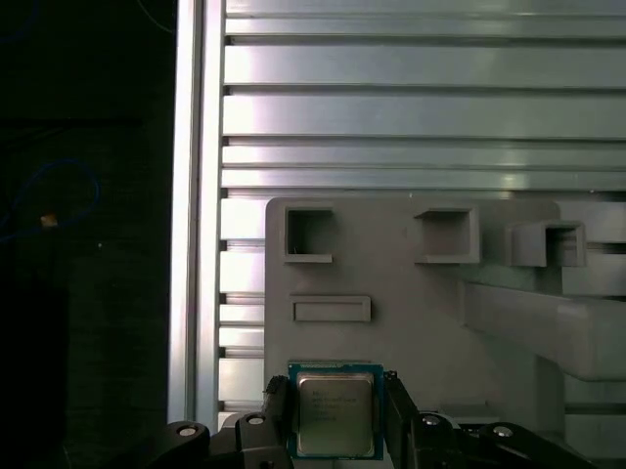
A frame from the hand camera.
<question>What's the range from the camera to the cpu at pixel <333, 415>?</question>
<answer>14.1 cm from the camera.</answer>
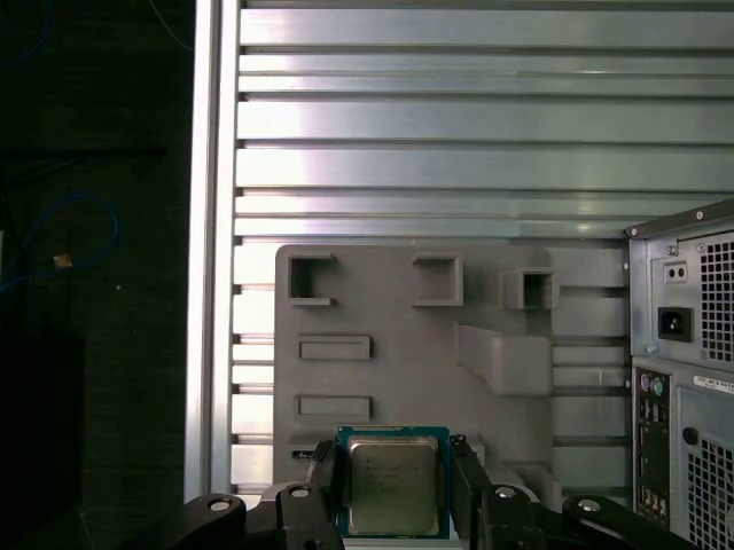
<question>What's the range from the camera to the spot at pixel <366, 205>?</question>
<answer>37.0 cm from the camera.</answer>
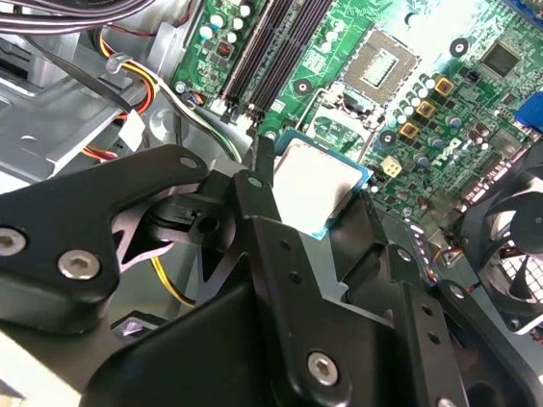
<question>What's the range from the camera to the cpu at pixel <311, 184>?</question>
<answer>14.7 cm from the camera.</answer>
